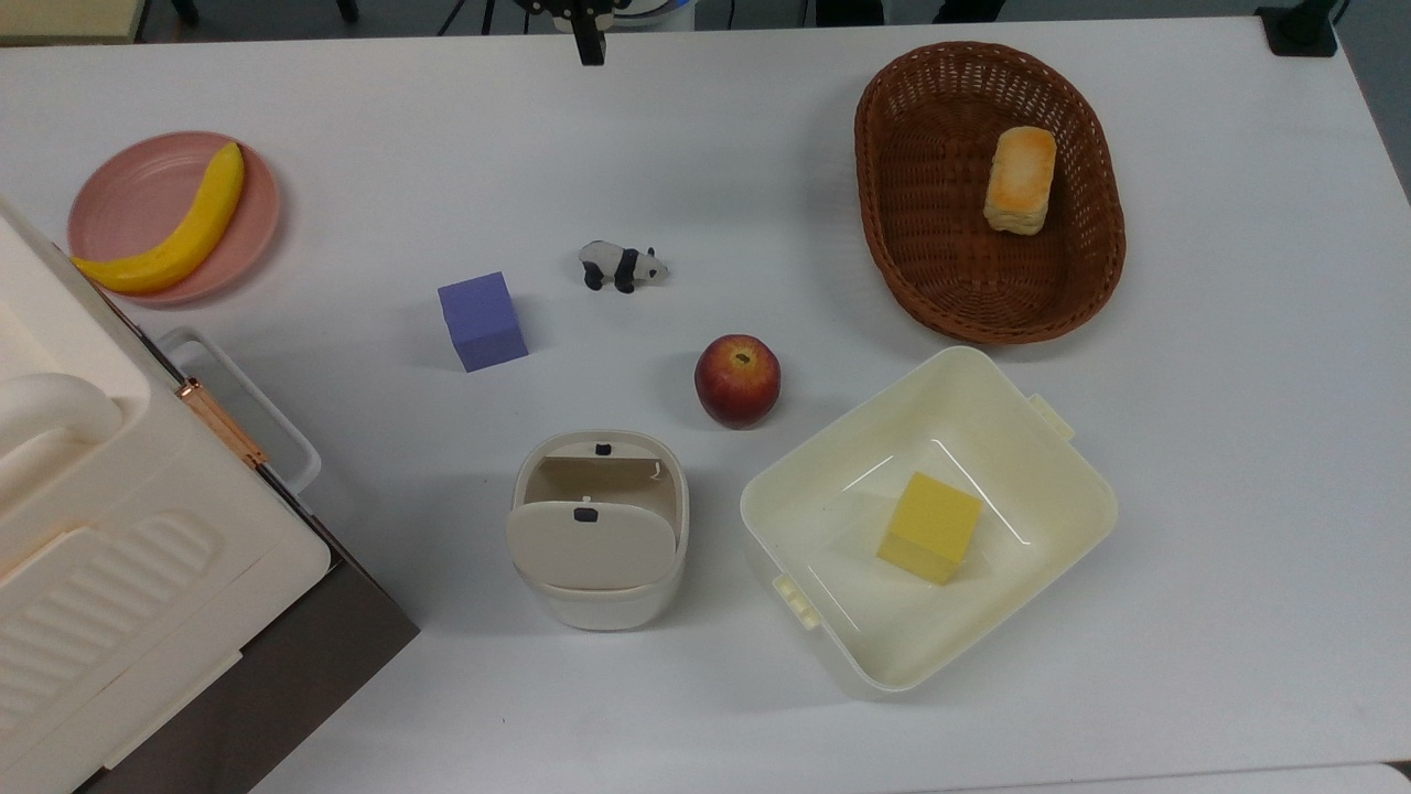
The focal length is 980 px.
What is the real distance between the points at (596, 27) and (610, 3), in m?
0.02
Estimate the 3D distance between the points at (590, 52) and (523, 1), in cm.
5.3
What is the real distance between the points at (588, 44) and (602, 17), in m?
0.02
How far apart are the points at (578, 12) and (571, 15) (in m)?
0.01
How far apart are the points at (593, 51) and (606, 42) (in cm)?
1.0
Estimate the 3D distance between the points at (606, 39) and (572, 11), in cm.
3.8
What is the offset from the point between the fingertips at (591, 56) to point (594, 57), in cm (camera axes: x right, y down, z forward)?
0.4, 0.5, -1.3
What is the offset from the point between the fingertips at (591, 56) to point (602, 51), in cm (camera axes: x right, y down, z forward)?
0.9, 0.1, -1.2
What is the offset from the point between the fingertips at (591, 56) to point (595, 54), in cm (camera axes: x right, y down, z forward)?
0.5, 0.4, -1.5
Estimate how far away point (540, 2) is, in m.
0.60
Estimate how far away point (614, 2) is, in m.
0.60
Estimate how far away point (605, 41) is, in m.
0.63
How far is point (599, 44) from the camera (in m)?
0.63
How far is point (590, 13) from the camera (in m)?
0.60
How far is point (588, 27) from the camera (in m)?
0.61
